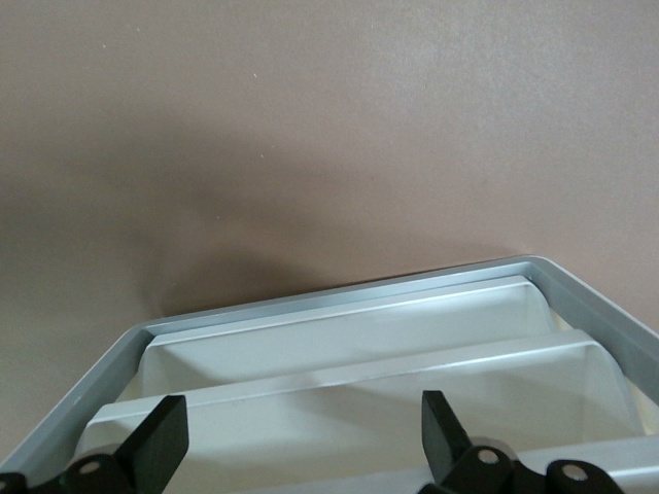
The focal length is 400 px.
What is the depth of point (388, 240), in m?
0.26
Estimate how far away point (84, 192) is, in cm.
25.4
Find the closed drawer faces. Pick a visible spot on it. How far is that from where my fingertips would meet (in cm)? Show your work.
Where the fingertips would meet: at (307, 402), depth ≈ 16.4 cm
Closed drawer faces: at (360, 341), depth ≈ 25.6 cm
Forward = object depth - fingertip depth = 25.6 - 16.4 = 9.2 cm
Right of the fingertips ≈ 2.8 cm
Down from the fingertips ≈ -0.5 cm
Straight-line distance = √(forward² + right² + down²) = √(9.2² + 2.8² + (-0.5)²) = 9.6 cm
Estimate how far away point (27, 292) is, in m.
0.28
